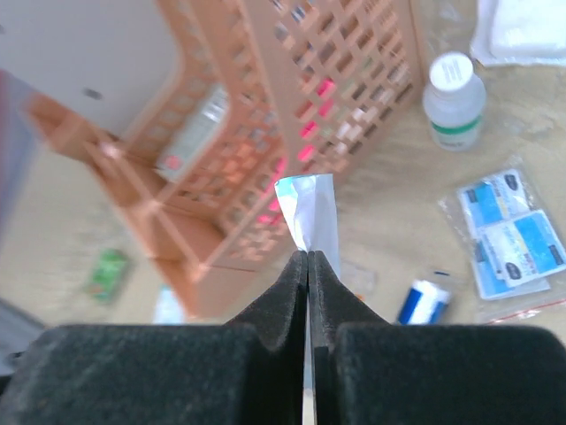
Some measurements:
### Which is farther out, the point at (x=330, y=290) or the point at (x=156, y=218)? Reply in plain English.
The point at (x=156, y=218) is further away.

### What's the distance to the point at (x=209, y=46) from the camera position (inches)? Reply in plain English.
10.9 in, roughly.

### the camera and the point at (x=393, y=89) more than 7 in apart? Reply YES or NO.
YES

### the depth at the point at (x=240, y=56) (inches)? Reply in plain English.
Approximately 11.8 in.

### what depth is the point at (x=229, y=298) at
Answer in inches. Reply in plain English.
Depth: 15.2 in.

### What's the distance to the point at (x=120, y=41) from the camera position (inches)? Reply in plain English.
Looks like 14.1 in.

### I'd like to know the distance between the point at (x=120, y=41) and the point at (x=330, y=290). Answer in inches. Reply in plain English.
About 13.7 in apart.

